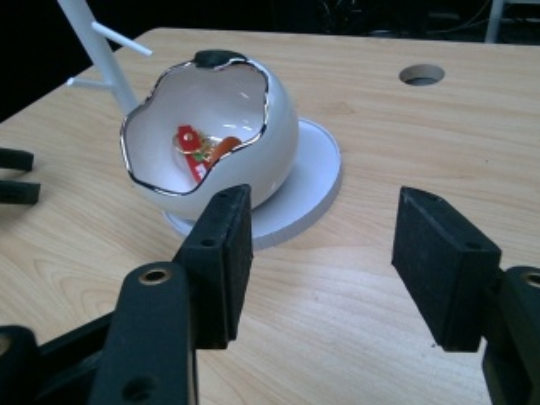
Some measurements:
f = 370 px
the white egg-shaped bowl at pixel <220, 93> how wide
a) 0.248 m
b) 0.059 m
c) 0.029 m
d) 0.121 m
d
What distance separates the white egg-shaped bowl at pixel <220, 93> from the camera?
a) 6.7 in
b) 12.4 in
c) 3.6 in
b
